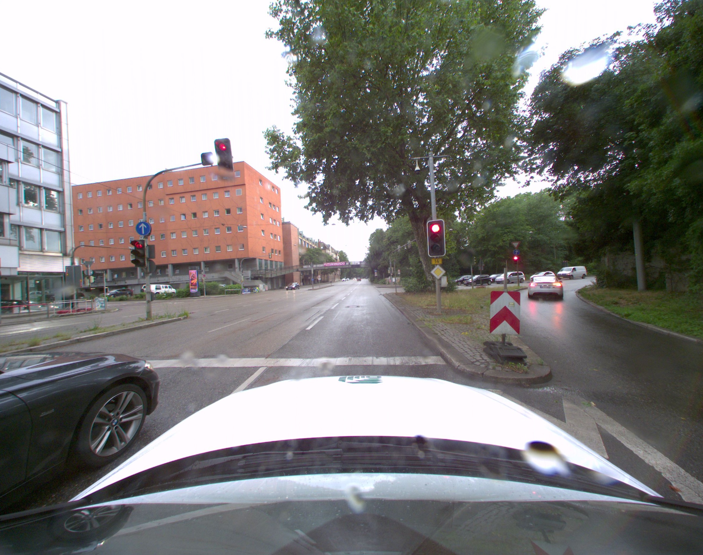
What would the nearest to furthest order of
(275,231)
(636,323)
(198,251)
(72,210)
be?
(636,323), (72,210), (198,251), (275,231)

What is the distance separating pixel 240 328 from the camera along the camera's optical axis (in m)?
8.83

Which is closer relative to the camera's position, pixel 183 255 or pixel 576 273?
pixel 576 273

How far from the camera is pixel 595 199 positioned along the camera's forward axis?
17.9 metres

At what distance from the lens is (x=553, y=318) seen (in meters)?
9.45

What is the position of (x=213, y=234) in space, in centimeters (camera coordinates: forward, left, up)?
(5773, 3127, 891)

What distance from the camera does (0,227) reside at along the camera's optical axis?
56.9 feet

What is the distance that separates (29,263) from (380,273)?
2049 inches

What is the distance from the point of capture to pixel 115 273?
216 feet

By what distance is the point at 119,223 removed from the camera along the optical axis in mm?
62852

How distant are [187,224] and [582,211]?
67.2 metres

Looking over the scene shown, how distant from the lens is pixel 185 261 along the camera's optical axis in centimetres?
5880

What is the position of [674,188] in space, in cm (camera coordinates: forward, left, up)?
(610, -737, 201)

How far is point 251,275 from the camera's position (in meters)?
56.7

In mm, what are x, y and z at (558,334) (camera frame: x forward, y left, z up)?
(6981, -5372, -1519)

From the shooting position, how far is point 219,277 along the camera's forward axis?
5430cm

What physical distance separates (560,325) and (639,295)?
9.27 meters

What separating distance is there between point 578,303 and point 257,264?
188 ft

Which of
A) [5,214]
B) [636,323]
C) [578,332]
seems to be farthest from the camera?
[5,214]

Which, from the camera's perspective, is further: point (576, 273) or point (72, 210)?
point (576, 273)

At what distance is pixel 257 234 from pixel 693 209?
6252 centimetres

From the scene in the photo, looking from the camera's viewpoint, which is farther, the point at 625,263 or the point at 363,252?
the point at 363,252

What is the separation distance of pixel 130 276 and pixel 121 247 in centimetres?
763
